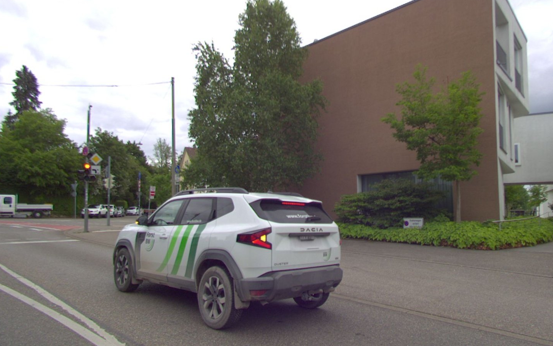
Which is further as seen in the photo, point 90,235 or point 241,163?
point 90,235

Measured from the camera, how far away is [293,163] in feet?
53.3

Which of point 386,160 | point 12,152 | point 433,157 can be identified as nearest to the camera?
point 433,157

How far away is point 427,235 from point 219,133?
913 cm

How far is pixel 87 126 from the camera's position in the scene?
19.3 m

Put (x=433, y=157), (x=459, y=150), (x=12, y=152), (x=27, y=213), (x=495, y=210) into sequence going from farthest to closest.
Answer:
(x=12, y=152)
(x=27, y=213)
(x=433, y=157)
(x=495, y=210)
(x=459, y=150)

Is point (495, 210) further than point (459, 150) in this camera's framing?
Yes

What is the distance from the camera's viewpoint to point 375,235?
445 cm

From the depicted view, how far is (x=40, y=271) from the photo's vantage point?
26.5 feet

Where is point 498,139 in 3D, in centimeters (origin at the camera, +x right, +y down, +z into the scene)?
(840, -122, 1396)

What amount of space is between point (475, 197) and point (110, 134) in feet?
165

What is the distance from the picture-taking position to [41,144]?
1693 inches

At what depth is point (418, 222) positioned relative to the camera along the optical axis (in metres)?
13.3

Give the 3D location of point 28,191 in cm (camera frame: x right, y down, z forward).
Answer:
(-2544, 188, 4162)

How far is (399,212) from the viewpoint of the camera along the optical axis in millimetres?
13919

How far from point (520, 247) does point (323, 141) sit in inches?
431

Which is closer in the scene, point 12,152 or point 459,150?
point 459,150

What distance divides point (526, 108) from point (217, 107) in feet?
51.2

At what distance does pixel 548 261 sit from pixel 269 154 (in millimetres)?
10200

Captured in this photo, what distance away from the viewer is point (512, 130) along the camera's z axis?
1854cm

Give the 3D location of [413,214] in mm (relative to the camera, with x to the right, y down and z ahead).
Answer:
(5302, 1527, 14412)

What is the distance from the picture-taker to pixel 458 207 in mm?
12884

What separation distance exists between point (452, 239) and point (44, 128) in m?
45.8
